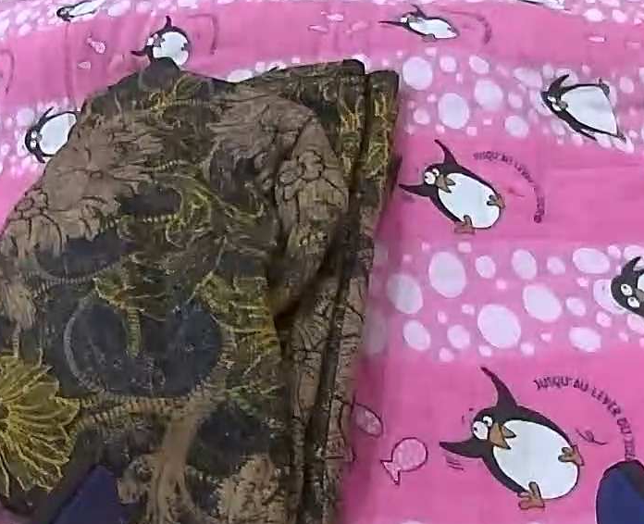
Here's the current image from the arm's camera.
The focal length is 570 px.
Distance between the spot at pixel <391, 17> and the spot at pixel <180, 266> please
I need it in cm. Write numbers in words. twenty-four centimetres
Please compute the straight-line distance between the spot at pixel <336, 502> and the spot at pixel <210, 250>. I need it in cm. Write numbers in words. twelve centimetres
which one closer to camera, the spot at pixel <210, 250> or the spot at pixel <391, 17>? the spot at pixel <210, 250>
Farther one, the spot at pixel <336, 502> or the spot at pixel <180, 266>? the spot at pixel <180, 266>
